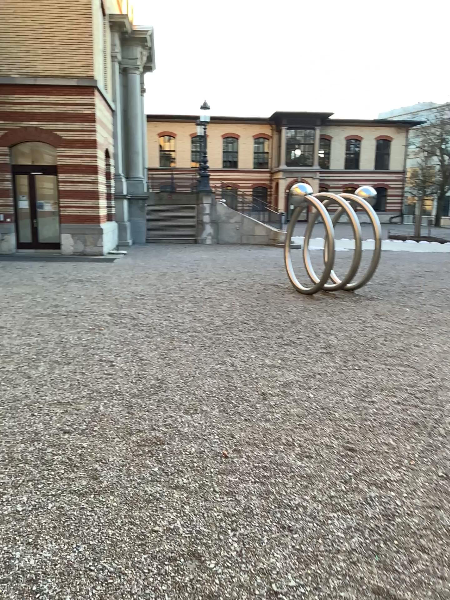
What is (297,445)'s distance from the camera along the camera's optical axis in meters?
3.51

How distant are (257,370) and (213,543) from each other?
257 cm

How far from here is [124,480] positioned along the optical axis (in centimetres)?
299

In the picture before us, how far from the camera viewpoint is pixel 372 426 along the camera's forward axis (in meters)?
3.85

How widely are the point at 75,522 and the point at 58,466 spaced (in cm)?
59

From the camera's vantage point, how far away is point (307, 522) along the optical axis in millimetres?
2662

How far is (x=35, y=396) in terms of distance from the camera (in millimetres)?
4199

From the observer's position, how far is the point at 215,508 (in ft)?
9.01

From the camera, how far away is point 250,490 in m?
2.94

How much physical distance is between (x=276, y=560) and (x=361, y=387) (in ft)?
8.29

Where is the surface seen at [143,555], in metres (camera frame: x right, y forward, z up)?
(-0.39, 2.38, -1.25)

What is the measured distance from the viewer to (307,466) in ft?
10.6

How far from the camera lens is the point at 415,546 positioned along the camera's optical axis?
2500 millimetres

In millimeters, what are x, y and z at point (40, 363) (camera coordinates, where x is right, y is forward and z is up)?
(-1837, 4961, -697)

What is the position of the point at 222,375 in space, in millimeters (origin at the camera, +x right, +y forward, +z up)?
(-13, 4824, -791)

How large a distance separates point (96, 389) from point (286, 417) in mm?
1691

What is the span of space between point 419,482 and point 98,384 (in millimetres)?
2778
